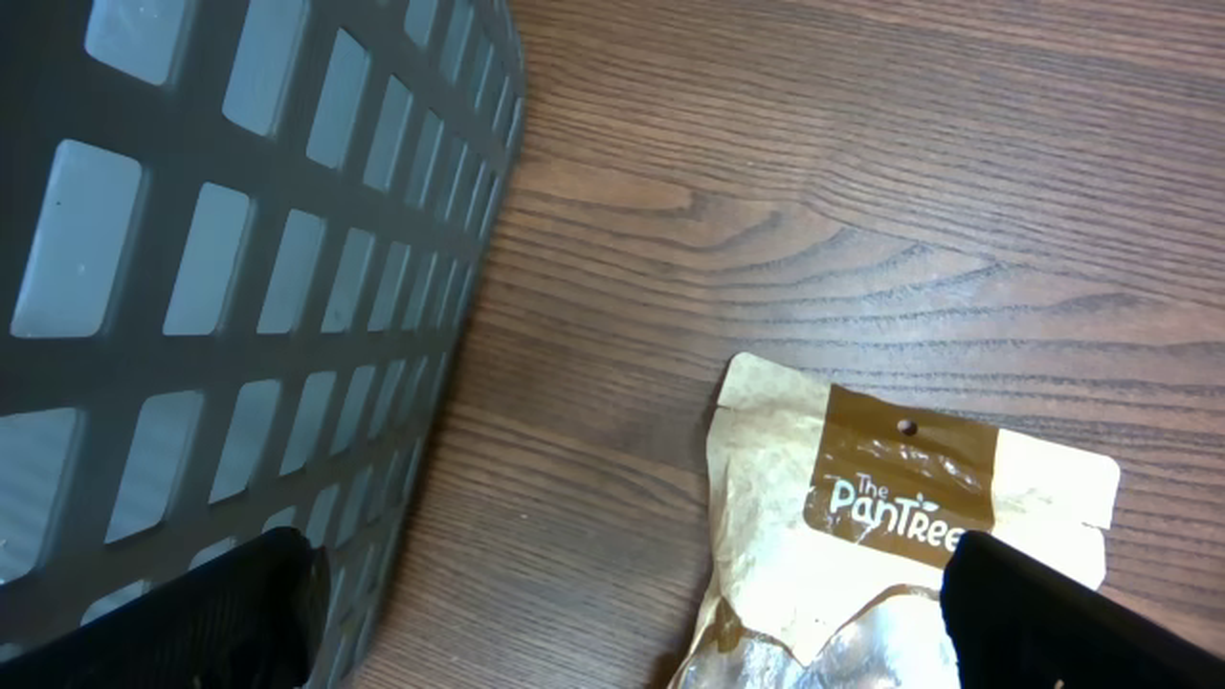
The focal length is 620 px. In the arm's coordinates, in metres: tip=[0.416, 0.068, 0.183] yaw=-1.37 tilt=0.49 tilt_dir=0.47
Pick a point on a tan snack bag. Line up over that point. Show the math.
Tan snack bag: pixel (856, 479)
Spot straight below the gripper: (671, 428)
Gap right in the image ≈ 0.074 m
Gap up in the image ≈ -0.015 m
Image right, in the arm's axes = (cos(yaw), sin(yaw)) = (cos(-1.37), sin(-1.37)) = (0.199, -0.980)
Image up, in the arm's axes = (-sin(yaw), cos(yaw)) = (0.980, 0.199)
Move = gap right × image right + gap up × image up = 0.074 × (0.199, -0.980) + (-0.015) × (0.980, 0.199) = (0.000, -0.076) m
New position = tip + move = (0.416, 0.068) + (0.000, -0.076) = (0.416, -0.008) m
Length of the move = √(0.000² + (-0.076)²) = 0.076 m
Already lined up (within 0.02 m)? 0.076 ≥ 0.02, so no
